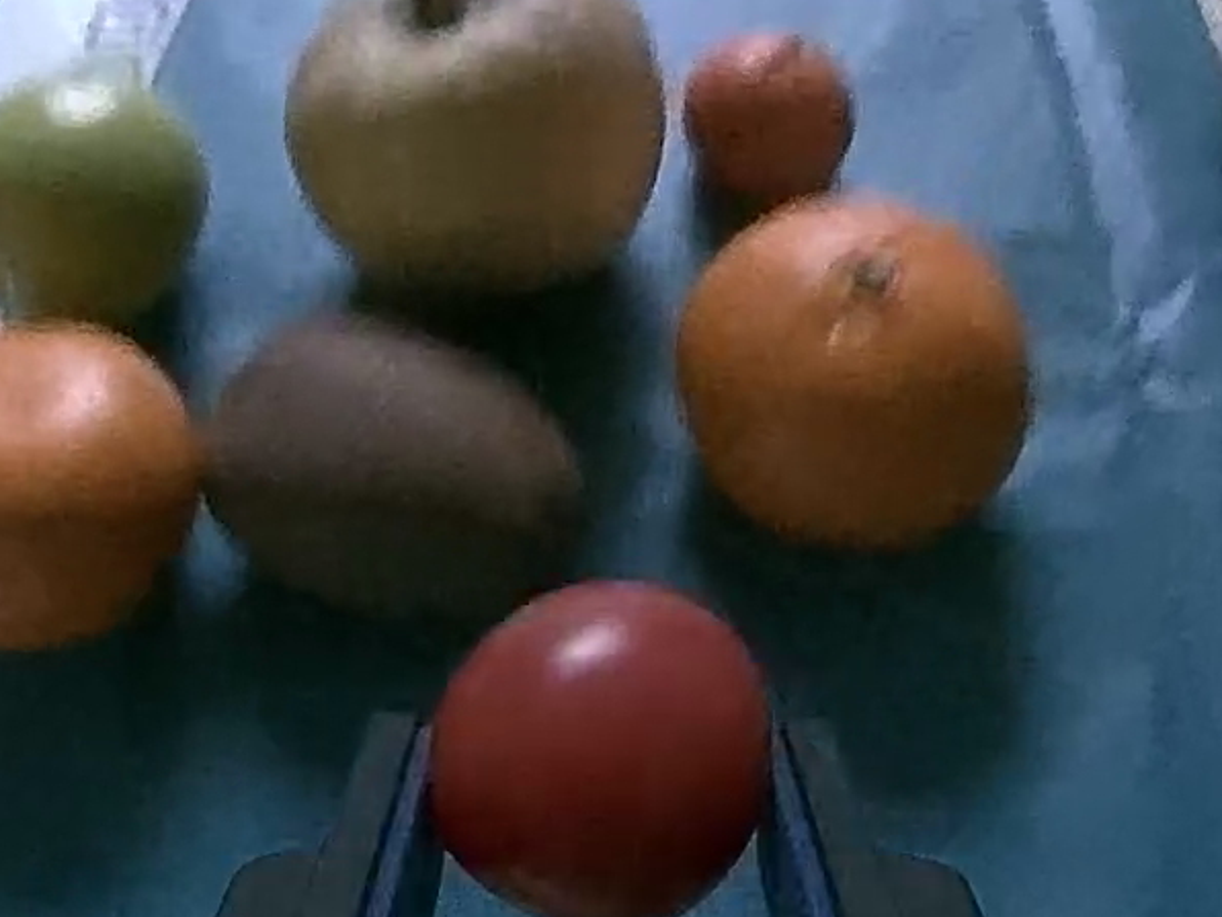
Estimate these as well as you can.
Prompt: Someone named the side of the small red-orange fruit at 767,117 that the kiwi is on and got it right. Which side did they name, left or right?
A. right
B. left
Response: B. left

Prompt: Looking from the camera, where would a wedge on the mandarin at 39,483 stop it from drifting sideways into the kiwi, left or right?
A. right
B. left
Response: A. right

Prompt: Would lifting the mandarin at 39,483 straight up in the picture leave it on the left side of the image?
A. yes
B. no
Response: A. yes

Prompt: Suppose the small red-orange fruit at 767,117 and the small green apple at 74,195 switched positions. On which side of the small red-orange fruit at 767,117 would the small green apple at 74,195 then be, right or left?
A. left
B. right
Response: B. right

Prompt: Which of the red tomato at 603,753 or the small red-orange fruit at 767,117 could the wrist camera touch with a longer straight move?
A. the red tomato
B. the small red-orange fruit
Response: B. the small red-orange fruit

Prompt: Suppose you list the objects from nearest to farthest relative to the camera. Is the kiwi listed later than the red tomato at 603,753?
A. yes
B. no
Response: A. yes

